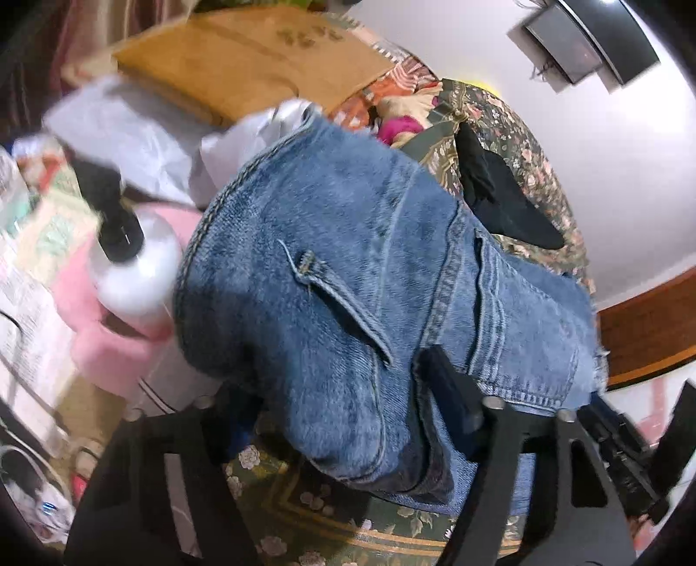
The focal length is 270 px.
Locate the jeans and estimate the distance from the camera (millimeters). column 348, row 283, 98 mm
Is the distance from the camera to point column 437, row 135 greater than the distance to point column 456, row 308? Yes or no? yes
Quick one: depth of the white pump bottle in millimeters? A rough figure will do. That's 115 mm.
